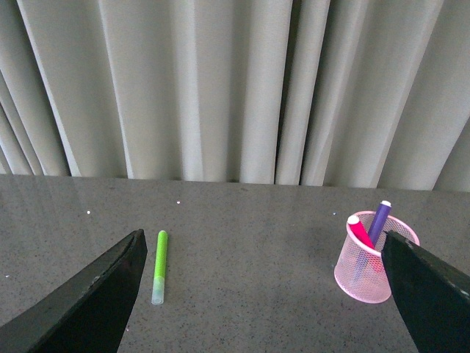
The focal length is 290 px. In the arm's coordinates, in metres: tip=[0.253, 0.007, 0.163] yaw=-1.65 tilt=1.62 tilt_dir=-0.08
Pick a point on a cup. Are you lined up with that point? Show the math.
Cup: at (363, 268)
Going straight down, the gripper lands: below the image
Gap right in the image ≈ 0.166 m
Gap up in the image ≈ 0.205 m
Image right, in the arm's axes = (cos(yaw), sin(yaw)) = (cos(-1.65), sin(-1.65)) = (-0.079, -0.997)
Image up, in the arm's axes = (-sin(yaw), cos(yaw)) = (0.997, -0.079)
Move = gap right × image right + gap up × image up = 0.166 × (-0.079, -0.997) + 0.205 × (0.997, -0.079) = (0.191, -0.182) m
Target = tip + move = (0.253, 0.007) + (0.191, -0.182) = (0.444, -0.175) m
Distance to move = √(0.191² + (-0.182)²) = 0.264 m
Lined up (within 0.02 m)? 0.264 ≥ 0.02, so no
